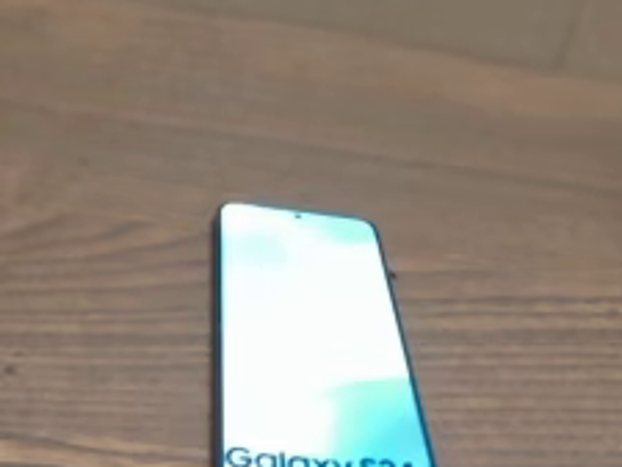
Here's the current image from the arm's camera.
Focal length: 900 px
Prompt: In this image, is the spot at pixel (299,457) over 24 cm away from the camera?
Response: yes

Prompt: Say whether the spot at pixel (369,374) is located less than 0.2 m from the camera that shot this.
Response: no

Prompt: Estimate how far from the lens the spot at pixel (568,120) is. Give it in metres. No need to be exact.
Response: 0.59 m

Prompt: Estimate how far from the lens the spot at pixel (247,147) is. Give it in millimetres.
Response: 469 mm

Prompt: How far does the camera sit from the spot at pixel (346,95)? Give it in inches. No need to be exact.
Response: 21 in

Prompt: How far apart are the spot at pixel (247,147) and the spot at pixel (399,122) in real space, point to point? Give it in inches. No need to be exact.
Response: 4 in

